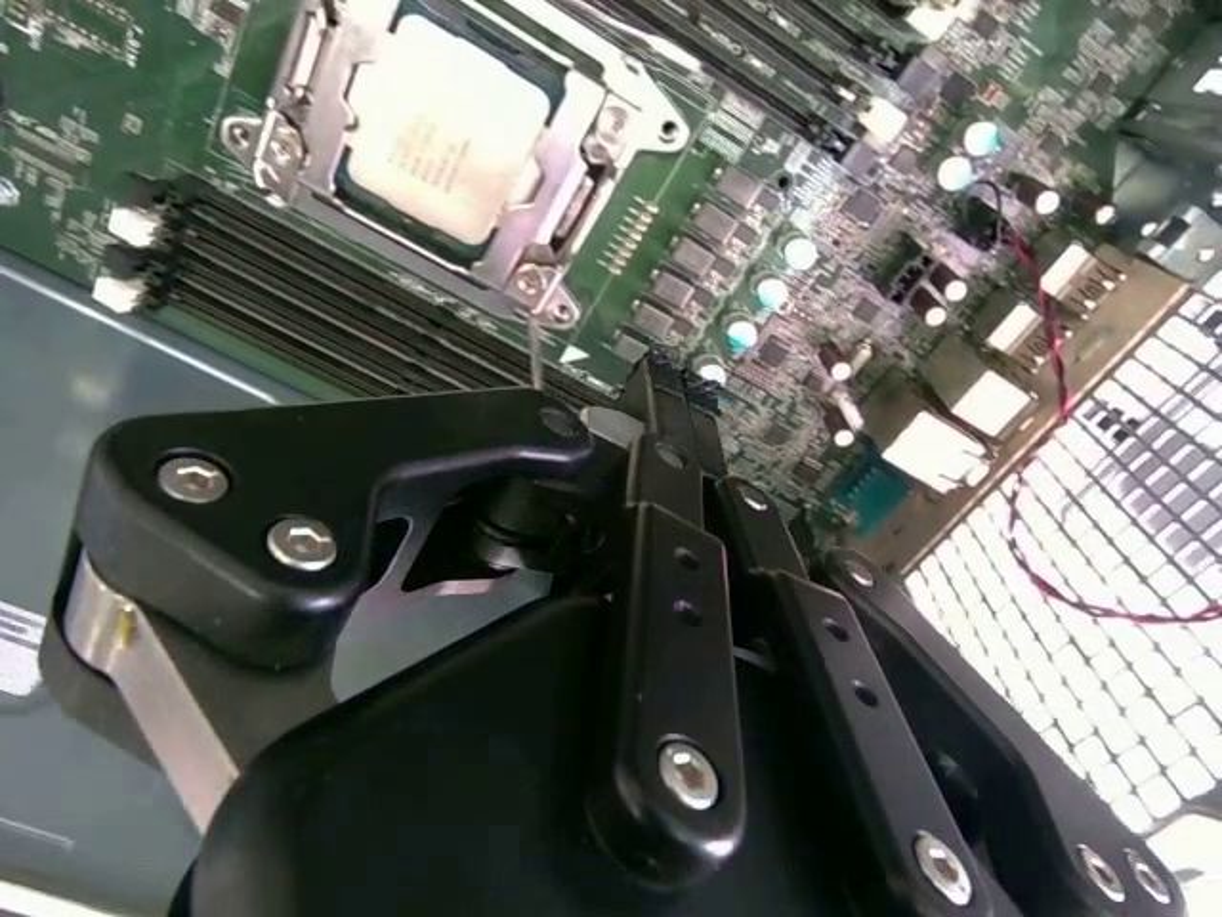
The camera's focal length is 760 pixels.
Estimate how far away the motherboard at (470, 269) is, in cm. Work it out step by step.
True size ≈ 29.0 cm
Edge pixels: (48, 269), (1127, 269)
Size in the image = 1127 - 48 = 1079 px
Depth = focal length · true size / size in the image = 760 · 29.0 / 1079 = 20.4 cm
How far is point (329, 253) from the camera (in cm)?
20.5
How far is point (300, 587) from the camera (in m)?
0.07
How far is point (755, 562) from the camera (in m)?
0.10
